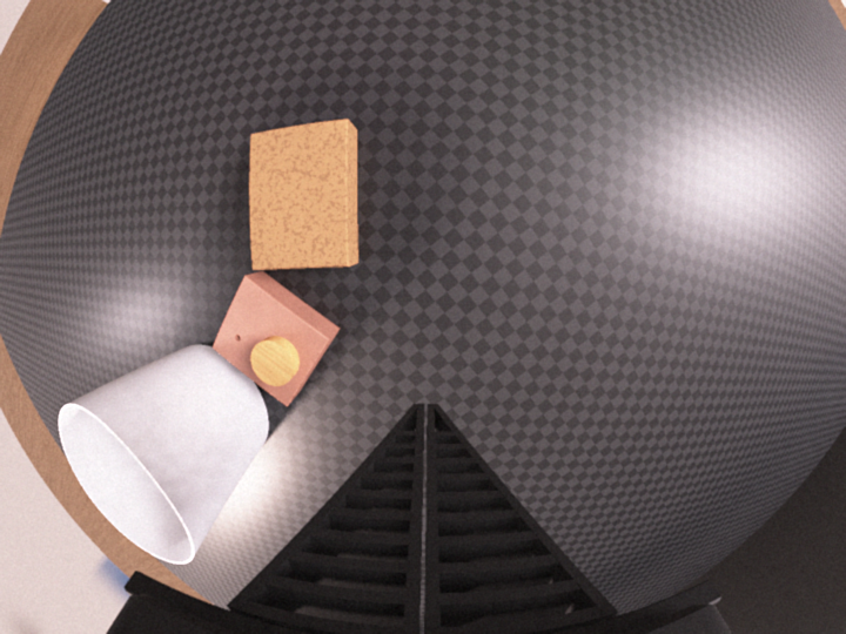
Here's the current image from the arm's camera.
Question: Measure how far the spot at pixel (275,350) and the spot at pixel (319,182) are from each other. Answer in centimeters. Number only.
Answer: 9.0

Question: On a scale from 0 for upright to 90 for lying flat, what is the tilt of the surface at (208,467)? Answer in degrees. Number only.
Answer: 3

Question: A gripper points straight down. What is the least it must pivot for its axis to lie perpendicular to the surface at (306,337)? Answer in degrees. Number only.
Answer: 0

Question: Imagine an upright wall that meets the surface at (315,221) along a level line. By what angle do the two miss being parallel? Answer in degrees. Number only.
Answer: 90

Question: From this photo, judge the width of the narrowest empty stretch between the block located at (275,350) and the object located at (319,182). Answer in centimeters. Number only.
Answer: 0.6

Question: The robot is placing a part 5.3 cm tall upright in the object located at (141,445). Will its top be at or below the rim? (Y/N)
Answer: Y.

